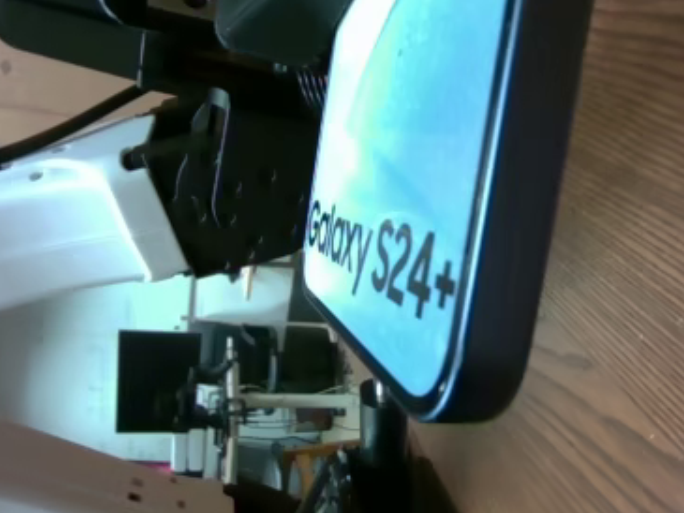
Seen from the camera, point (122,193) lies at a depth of 9.1 in.
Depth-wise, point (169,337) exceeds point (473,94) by 116.8 in.
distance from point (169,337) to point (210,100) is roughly 115.5 in
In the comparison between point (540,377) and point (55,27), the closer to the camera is point (55,27).
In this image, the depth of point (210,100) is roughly 8.8 in.
